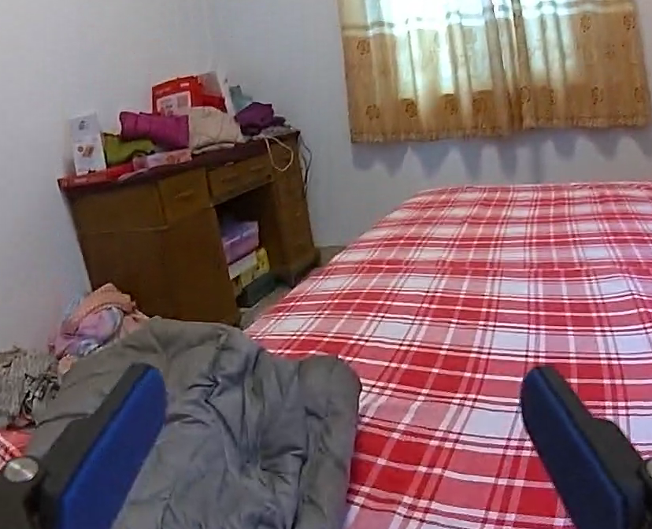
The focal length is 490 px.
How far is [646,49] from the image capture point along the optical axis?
169.0 cm

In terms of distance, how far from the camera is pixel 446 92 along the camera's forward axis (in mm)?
2120

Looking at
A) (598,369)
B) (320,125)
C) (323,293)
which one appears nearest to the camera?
(598,369)

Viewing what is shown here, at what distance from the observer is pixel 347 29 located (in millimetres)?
2203

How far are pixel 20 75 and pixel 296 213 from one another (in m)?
1.529

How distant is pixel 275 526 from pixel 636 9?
2411mm

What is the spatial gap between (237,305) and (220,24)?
1.651m

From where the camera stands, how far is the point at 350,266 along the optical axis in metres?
0.872

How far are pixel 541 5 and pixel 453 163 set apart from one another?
2.965 ft

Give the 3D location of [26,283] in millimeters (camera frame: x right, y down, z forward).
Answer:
(-1221, 94, 1685)

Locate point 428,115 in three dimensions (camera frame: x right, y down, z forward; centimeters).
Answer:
(49.3, -71.5, 219.3)

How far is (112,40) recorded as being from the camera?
1.984 metres

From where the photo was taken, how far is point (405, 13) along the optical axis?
207.0 cm

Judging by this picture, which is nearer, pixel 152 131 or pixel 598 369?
pixel 598 369

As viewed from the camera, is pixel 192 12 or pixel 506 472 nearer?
pixel 506 472

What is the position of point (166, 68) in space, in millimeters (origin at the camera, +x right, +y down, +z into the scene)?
(-857, -1030, 2304)

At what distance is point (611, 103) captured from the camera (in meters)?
1.815

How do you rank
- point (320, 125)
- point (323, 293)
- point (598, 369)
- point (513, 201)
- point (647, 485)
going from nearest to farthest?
point (647, 485), point (598, 369), point (323, 293), point (513, 201), point (320, 125)

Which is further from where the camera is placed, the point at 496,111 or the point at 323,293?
the point at 496,111

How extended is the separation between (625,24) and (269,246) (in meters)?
2.055

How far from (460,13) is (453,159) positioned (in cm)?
72.2

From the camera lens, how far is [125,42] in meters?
2.055

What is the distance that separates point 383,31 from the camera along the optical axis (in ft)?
7.014
